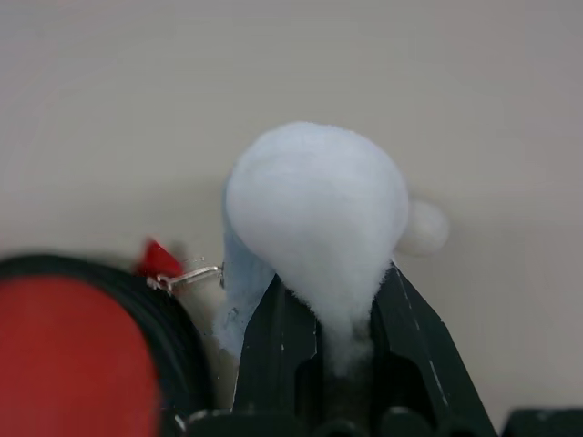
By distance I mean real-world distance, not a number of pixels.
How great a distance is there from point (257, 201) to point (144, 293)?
0.094 metres

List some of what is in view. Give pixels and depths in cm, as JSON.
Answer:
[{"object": "white fluffy zipper-pull pompom", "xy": [319, 205], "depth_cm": 6.5}]

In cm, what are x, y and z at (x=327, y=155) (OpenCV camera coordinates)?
(0.8, -1.2, 6.8)

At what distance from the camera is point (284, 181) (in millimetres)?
66

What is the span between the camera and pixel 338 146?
7.1 cm

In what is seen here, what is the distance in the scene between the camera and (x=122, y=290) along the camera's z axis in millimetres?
139

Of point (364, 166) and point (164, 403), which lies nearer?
point (364, 166)

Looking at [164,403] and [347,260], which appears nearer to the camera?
[347,260]

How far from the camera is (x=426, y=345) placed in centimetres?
6.0

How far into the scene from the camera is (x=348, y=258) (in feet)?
0.214

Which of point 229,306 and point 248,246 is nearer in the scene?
point 248,246

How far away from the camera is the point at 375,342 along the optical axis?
0.064 meters

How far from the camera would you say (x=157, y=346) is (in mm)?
132

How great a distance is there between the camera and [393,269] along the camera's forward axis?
0.072m

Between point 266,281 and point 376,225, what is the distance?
3.1 cm

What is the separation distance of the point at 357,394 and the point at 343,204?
0.035 m

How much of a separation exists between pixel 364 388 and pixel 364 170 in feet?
0.133

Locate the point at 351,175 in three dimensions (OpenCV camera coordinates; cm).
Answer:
(1.2, -0.8, 6.7)
